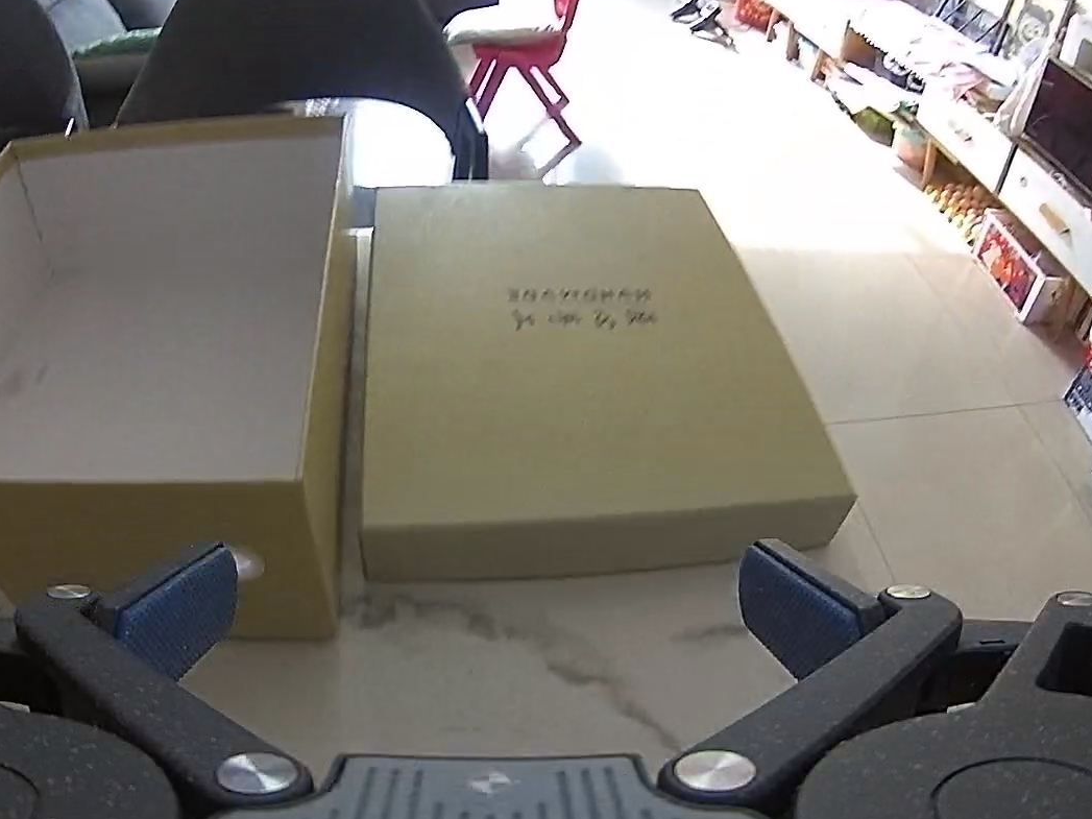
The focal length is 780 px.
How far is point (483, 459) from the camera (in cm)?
36.9
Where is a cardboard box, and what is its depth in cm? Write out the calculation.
Pixel: (587, 395)
Endpoints: (366, 383), (798, 374)
Apparent size = sqrt((798 - 366)^2 + (383 - 374)^2) = 432 px
True size ≈ 24.0 cm
Depth = focal length * true size / apparent size = 780 * 24.0 / 432 = 43.3 cm
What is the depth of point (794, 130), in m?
2.561
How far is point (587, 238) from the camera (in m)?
0.508
